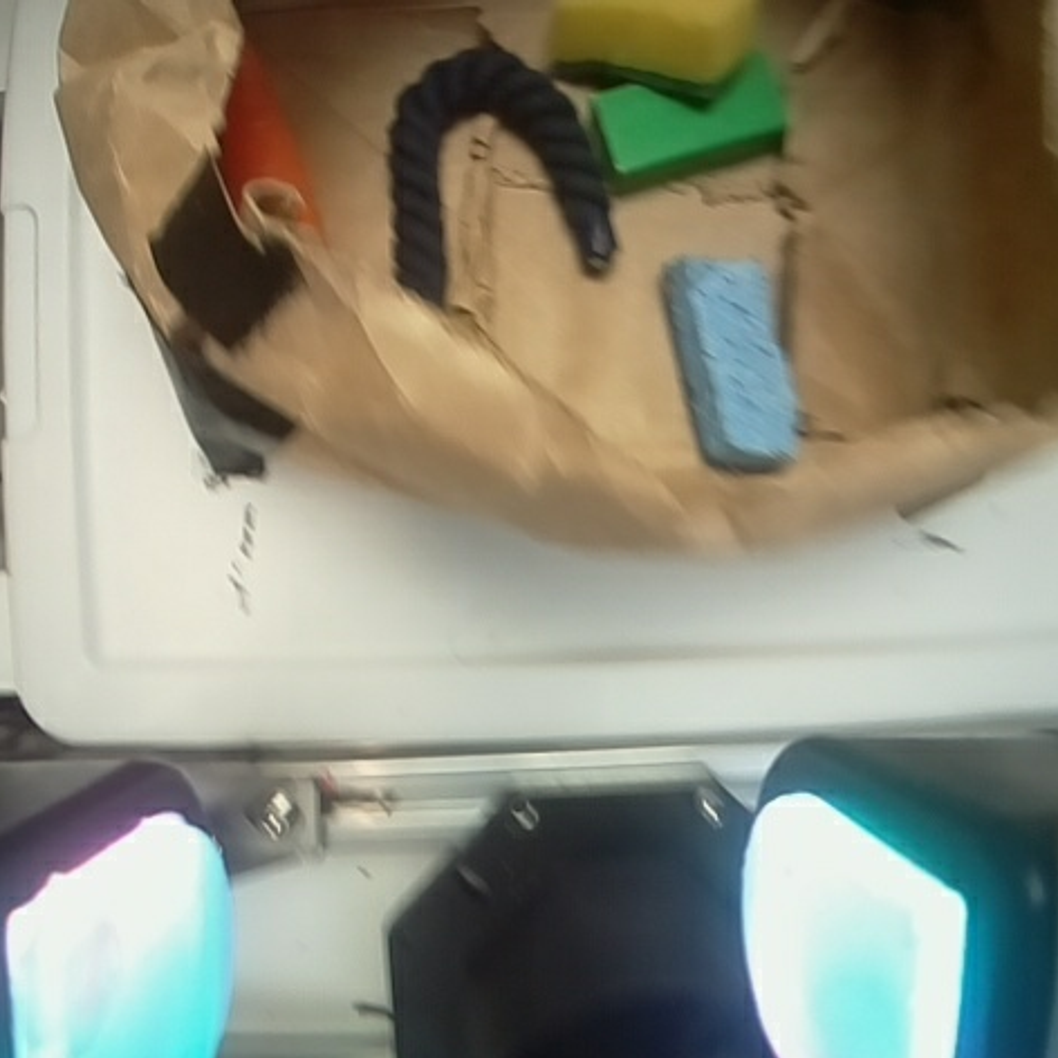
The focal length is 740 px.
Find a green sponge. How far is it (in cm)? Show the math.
Pixel: (660, 140)
Opposite edges: (601, 145), (783, 97)
Apparent size = √((783 − 601)² + (145 − 97)²) = 188 px
Physical size ≈ 6.2 cm
Depth = focal length × physical size ÷ apparent size = 740 × 6.2 ÷ 188 = 24.4 cm
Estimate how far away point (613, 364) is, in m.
0.249
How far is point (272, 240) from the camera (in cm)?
13.2
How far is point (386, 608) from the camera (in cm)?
25.7
